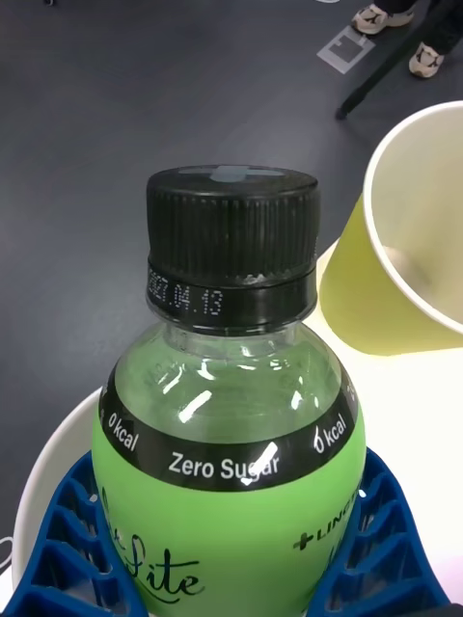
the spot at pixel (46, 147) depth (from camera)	4 feet.
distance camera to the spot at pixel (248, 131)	5 feet.
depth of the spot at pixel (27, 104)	5 feet.
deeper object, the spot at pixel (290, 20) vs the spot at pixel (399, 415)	The spot at pixel (290, 20).
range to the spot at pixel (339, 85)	5 feet.
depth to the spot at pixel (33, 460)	4 feet.
